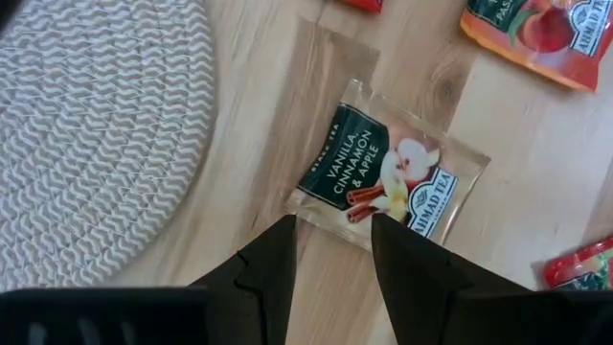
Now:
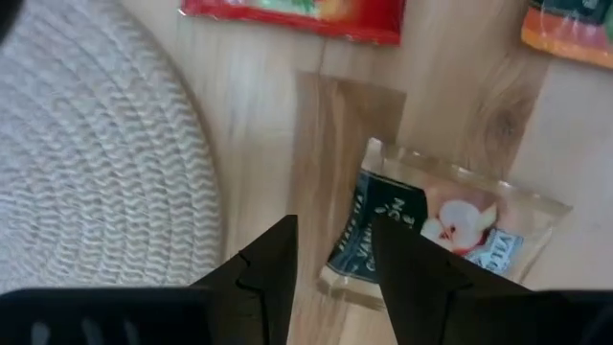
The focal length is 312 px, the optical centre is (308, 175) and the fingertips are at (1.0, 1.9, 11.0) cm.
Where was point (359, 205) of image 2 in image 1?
[334, 132]
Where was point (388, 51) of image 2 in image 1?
[371, 19]
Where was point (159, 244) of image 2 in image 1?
[142, 139]
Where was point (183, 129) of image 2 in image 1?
[197, 34]
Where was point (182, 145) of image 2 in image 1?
[192, 47]
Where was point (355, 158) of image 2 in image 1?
[336, 94]
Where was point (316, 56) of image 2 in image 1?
[317, 10]
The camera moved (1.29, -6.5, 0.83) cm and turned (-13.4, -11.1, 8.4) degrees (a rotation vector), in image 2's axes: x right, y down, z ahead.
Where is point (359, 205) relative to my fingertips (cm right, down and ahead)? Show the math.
In image 1: (334, 132)
Lens distortion: small
With the camera's turn undone = (334, 132) rotated by (13.4, 11.1, -8.4) degrees = (387, 42)
Disparity in y = 42 − 205 = -163 px
Pixels from centre = 42 − 175 = -133 px
Depth = (focal length × move down − pixels from centre × move ahead) ÷ disparity = (312 × (-6.5) − (-133) × 0.83) ÷ (-163) = (-2028 − (-110.39)) ÷ (-163) = -1917.61 ÷ (-163) = 11.8 cm
Right of the camera = (x − centre x) × depth ÷ focal length = (359 − 308) × 11.8 ÷ 312 = 1.9 cm
Down from the camera = (y − centre y) × depth ÷ focal length = (205 − 175) × 11.8 ÷ 312 = 1.1 cm
From the fingertips = (right, down, depth) − fingertips = (1.9, 1.1, 11.8) − (1.0, 1.9, 11.0) = (0.9, -0.8, 0.8) cm
Between the fingers? maybe
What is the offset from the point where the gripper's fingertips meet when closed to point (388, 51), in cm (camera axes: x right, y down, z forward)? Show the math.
In image 1: (371, 19)
Lens distortion: small
With the camera's turn undone = (371, 19) rotated by (13.4, 11.1, -8.4) degrees = (419, -115)
Disparity in y = -115 − 51 = -166 px
Pixels from centre = -115 − 175 = -290 px
Depth = (focal length × move down − pixels from centre × move ahead) ÷ disparity = (312 × (-6.5) − (-290) × 0.83) ÷ (-166) = (-2028 − (-240.7)) ÷ (-166) = -1787.3 ÷ (-166) = 10.8 cm
Right of the camera = (x − centre x) × depth ÷ focal length = (388 − 308) × 10.8 ÷ 312 = 2.8 cm
Down from the camera = (y − centre y) × depth ÷ focal length = (51 − 175) × 10.8 ÷ 312 = -4.3 cm
From the fingertips = (right, down, depth) − fingertips = (2.8, -4.3, 10.8) − (1.0, 1.9, 11.0) = (1.8, -6.2, -0.2) cm
Between the fingers? no
